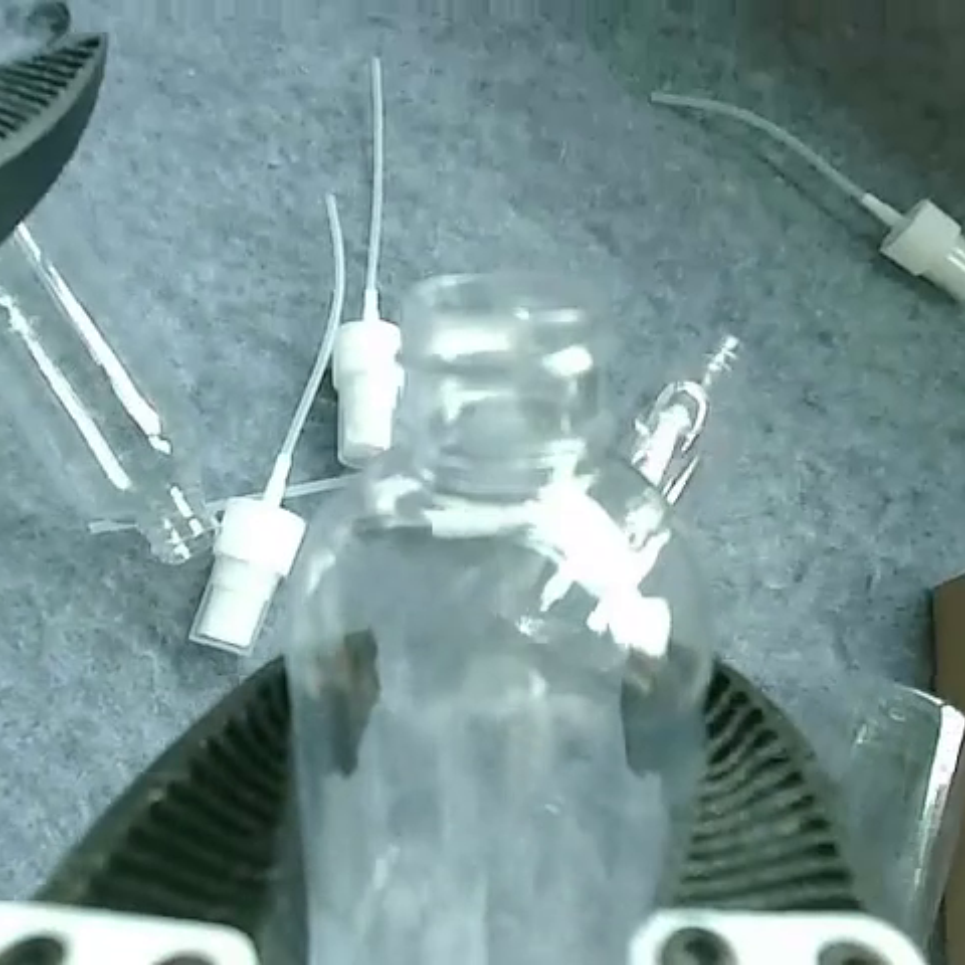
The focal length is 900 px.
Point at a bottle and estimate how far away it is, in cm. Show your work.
Pixel: (105, 433)
Edge pixels: (33, 449), (134, 372)
Apparent size = √((134 − 33)² + (449 − 372)²) = 127 px
True size ≈ 3.6 cm
Distance from the camera = focal length × true size ÷ apparent size = 900 × 3.6 ÷ 127 = 25.5 cm
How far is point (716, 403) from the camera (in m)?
0.312
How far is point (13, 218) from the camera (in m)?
0.164
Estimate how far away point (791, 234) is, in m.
0.341
